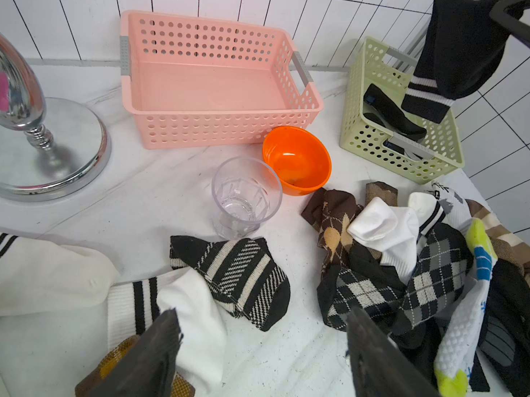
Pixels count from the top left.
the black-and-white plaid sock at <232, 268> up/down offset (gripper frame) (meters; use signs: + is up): -0.131
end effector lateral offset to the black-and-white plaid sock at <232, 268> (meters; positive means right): -0.025
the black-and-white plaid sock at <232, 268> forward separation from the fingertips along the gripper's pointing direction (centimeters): 15.4
